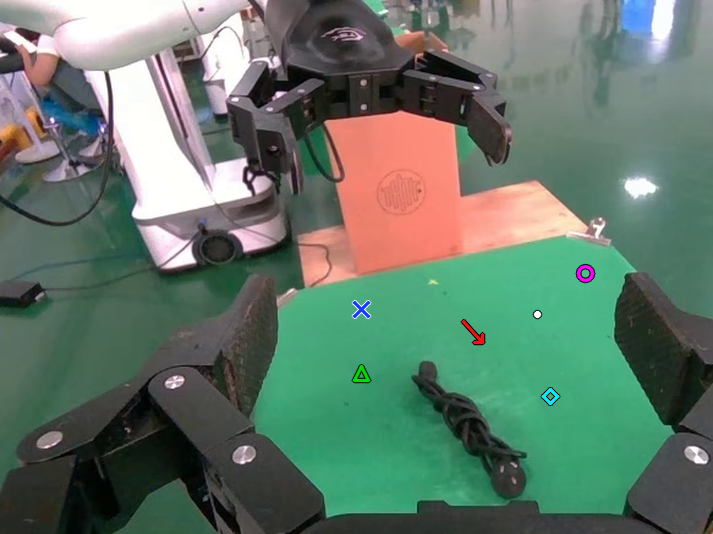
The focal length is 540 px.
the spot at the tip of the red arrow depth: 59.9 centimeters
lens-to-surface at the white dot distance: 62.3 centimeters
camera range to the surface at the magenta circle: 67.2 centimeters
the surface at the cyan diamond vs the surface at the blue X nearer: The surface at the cyan diamond
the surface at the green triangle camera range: 59.2 centimeters
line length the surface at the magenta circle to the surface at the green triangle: 32.4 centimeters
